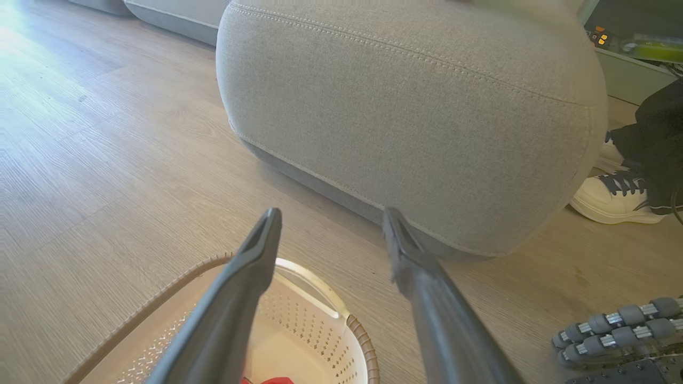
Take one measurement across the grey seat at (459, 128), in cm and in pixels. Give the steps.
Real size ≈ 55.7 cm
Opposite edges: (232, 128), (606, 128)
Size in the image = 606 − 232 = 374 px
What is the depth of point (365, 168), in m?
0.385
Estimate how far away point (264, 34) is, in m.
0.364
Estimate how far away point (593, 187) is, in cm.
61.0
